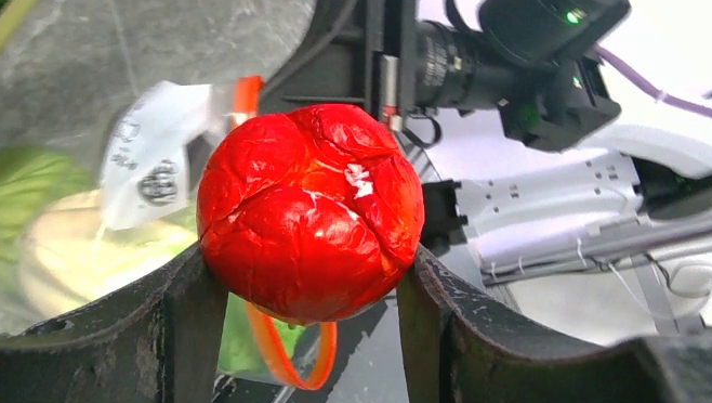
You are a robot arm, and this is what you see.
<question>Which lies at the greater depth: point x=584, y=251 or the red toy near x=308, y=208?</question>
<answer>point x=584, y=251</answer>
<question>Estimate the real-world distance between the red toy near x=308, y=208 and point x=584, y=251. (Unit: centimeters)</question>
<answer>83.1 cm</answer>
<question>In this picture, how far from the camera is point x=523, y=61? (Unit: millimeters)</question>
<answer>295 mm</answer>
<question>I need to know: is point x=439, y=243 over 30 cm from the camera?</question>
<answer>yes</answer>
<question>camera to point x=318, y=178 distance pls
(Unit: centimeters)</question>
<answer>10.7 cm</answer>
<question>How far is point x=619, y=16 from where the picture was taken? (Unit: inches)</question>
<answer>10.8 in</answer>
